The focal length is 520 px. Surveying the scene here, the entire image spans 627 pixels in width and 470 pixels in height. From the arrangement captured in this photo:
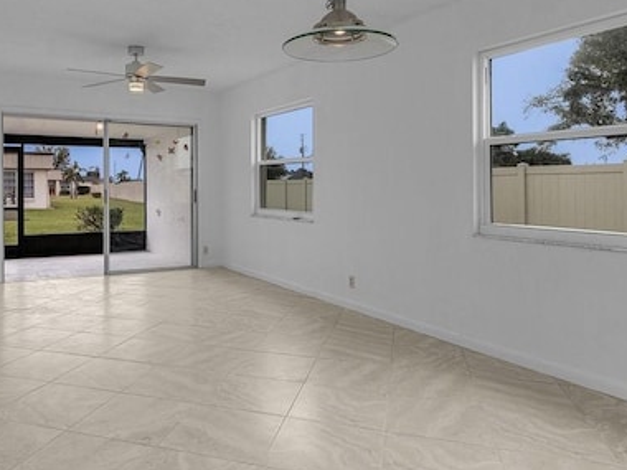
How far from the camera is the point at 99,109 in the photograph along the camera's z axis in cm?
644

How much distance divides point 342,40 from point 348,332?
273 centimetres

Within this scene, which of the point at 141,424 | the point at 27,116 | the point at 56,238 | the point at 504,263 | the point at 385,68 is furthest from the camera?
the point at 56,238

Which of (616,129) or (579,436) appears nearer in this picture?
(579,436)

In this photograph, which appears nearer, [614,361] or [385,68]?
[614,361]

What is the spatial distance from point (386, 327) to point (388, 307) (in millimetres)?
227

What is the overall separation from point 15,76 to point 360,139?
4314 millimetres

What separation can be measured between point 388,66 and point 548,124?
150cm

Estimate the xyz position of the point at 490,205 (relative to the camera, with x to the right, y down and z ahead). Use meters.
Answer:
(1.27, -0.23, 4.02)

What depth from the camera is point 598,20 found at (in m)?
3.28

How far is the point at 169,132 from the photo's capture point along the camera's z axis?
735cm

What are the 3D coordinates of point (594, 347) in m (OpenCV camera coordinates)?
(1.62, 0.64, 3.39)

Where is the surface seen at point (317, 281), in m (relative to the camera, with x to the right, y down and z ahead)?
(0.02, 0.48, 5.69)

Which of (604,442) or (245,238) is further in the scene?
(245,238)

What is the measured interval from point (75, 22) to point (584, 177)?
4.04 metres

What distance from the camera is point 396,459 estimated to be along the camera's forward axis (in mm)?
2420

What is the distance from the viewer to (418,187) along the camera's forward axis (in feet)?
14.5

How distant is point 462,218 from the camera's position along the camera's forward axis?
4.10 meters

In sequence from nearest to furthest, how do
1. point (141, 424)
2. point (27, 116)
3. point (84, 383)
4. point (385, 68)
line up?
point (141, 424) → point (84, 383) → point (385, 68) → point (27, 116)

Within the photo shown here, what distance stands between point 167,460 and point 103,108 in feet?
17.8

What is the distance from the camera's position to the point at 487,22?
3.83 metres

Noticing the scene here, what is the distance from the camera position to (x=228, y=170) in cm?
741

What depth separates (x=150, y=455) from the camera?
228cm
